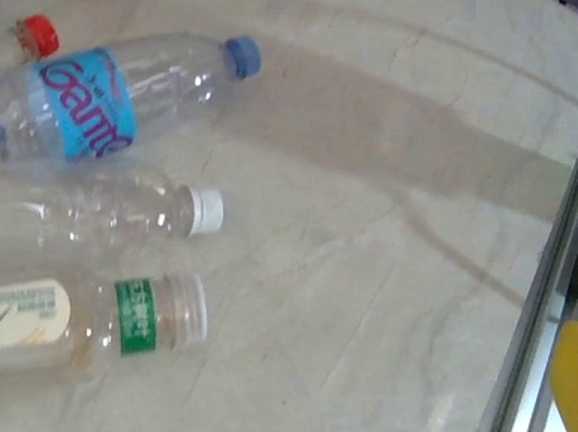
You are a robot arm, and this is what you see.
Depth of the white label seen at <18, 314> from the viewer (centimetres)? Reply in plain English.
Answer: Seen from the camera, the white label seen at <18, 314> lies at a depth of 28.7 centimetres.
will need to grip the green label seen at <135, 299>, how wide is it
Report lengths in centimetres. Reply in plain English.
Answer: The green label seen at <135, 299> is roughly 1.9 centimetres across.
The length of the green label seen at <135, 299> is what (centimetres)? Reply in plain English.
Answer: Taking its longest dimension, the green label seen at <135, 299> measures about 3.7 centimetres.
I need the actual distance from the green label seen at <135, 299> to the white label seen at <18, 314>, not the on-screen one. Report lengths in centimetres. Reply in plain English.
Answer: The distance separating the green label seen at <135, 299> and the white label seen at <18, 314> is roughly 5.9 centimetres.
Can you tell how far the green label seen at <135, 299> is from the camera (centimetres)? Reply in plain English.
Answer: Looking through the camera, the green label seen at <135, 299> is about 31.3 centimetres away.
